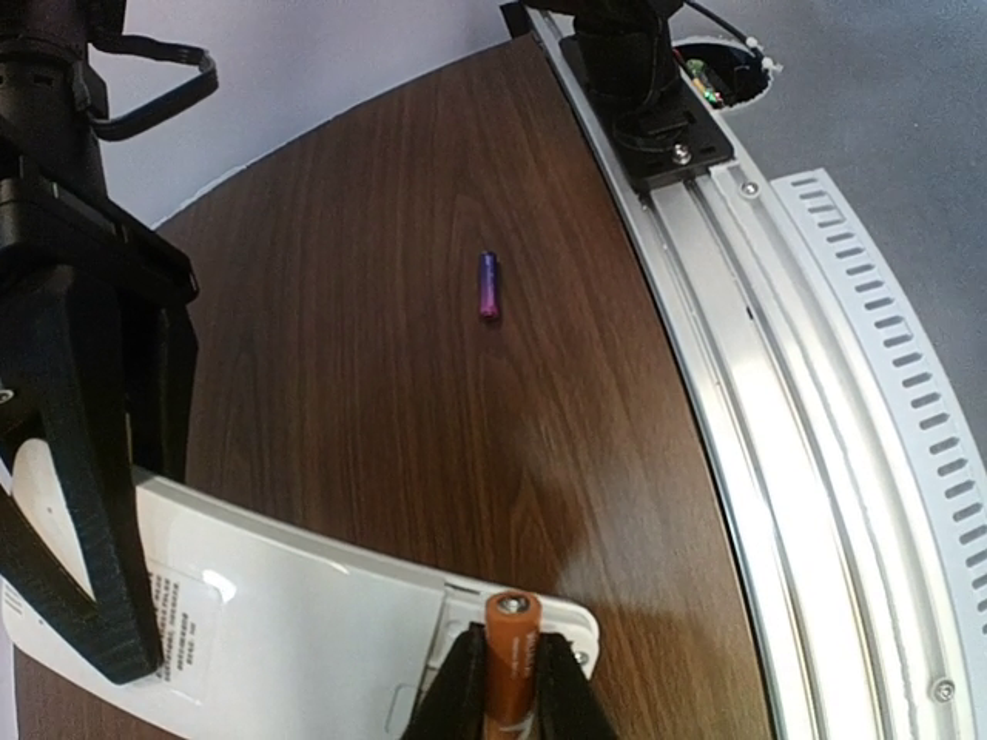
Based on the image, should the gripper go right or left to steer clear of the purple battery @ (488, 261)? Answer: right
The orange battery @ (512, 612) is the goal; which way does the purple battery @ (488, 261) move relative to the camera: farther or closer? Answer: closer
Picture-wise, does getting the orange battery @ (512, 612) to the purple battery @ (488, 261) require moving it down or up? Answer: up
